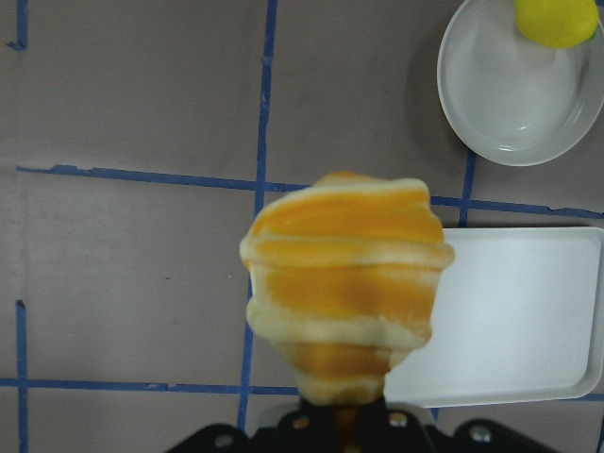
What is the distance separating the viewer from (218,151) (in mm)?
472

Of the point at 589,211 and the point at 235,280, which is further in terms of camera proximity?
the point at 589,211

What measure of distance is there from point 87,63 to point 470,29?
404 millimetres

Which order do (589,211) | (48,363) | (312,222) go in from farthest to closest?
(589,211)
(48,363)
(312,222)

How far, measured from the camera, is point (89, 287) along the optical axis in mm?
478

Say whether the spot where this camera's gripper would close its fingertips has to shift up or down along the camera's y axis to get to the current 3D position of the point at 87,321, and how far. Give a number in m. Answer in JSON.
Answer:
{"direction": "down", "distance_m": 0.047}

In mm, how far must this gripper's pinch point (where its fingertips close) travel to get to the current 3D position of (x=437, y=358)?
419

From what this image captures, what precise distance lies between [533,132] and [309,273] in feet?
1.570

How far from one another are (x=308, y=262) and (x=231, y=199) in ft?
1.224

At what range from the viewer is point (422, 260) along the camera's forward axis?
12.2 cm

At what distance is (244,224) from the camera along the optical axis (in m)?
0.487

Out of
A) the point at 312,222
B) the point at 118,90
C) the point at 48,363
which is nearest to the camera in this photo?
the point at 312,222

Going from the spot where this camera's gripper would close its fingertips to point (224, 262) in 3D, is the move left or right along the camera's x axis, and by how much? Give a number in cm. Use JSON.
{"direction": "left", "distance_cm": 10.1}

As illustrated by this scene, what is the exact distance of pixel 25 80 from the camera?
17.25 inches

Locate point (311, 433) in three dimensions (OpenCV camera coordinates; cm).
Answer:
(0.2, 5.1, 10.9)

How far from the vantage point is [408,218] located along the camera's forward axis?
12.5cm

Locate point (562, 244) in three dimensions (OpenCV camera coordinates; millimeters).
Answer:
(315, 22, 533)

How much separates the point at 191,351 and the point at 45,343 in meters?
0.158

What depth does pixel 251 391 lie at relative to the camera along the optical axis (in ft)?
1.703

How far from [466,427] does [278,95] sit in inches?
16.33

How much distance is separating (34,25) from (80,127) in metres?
0.106

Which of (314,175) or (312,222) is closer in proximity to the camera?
(312,222)

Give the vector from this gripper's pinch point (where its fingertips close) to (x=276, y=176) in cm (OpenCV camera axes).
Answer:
(-4.3, -11.3, 32.3)

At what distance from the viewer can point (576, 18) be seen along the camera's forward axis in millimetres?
434

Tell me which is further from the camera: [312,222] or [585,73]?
[585,73]

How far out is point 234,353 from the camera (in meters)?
0.510

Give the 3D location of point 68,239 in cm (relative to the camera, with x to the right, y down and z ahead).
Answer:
(-25.1, 1.4, 46.7)
